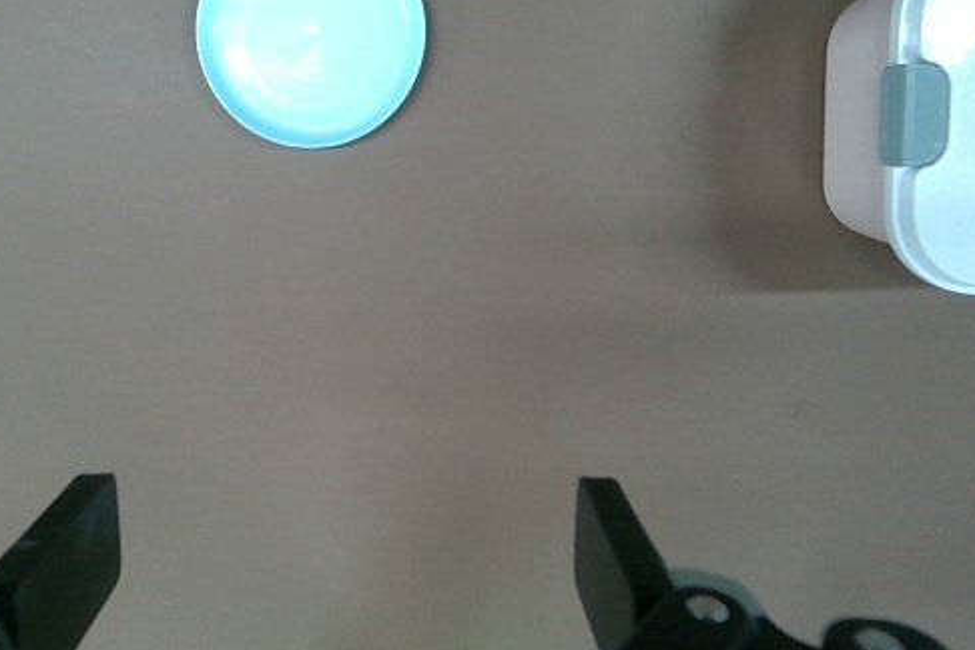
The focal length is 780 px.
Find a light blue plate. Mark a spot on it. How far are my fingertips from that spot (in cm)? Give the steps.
Where the fingertips would meet: pixel (346, 521), depth ≈ 16.4 cm
Light blue plate: pixel (311, 9), depth ≈ 63.2 cm
Forward = object depth − fingertip depth = 63.2 − 16.4 = 46.8 cm
Right of the fingertips ≈ -5.8 cm
Down from the fingertips ≈ -24.0 cm
Distance = √(forward² + right² + down²) = √(46.8² + (-5.8)² + (-24.0)²) = 52.9 cm
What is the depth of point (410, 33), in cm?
62.6
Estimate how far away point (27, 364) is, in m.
0.683
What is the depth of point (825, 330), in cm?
66.6
